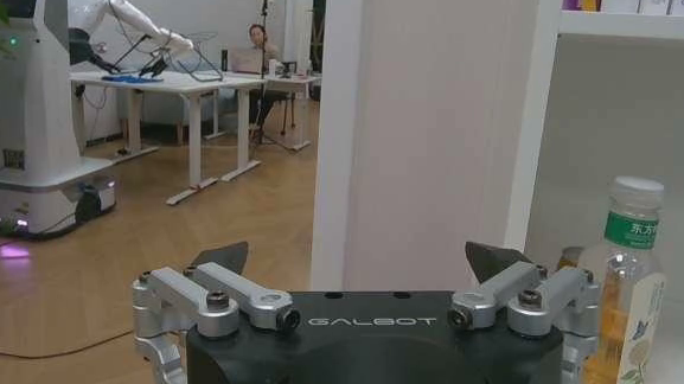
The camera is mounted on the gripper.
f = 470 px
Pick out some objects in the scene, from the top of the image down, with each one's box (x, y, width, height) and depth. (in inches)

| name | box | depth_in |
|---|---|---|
| laptop | [229, 49, 33, 26] | 174.7 |
| white table | [71, 71, 191, 135] | 118.3 |

